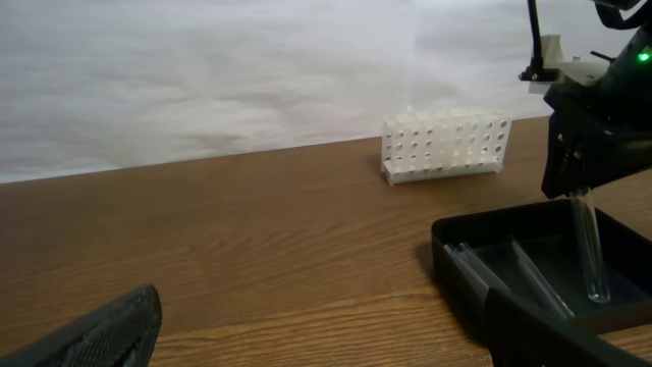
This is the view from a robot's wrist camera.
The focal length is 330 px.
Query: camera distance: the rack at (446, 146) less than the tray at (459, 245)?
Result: No.
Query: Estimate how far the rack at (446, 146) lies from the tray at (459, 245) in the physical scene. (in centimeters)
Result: They're about 18.1 cm apart.
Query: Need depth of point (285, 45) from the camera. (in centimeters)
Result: 54.9 cm from the camera.
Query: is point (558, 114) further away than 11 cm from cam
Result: Yes.
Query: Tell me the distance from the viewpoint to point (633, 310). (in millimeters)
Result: Around 258 mm.
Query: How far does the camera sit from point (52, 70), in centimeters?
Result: That's 51.3 cm.
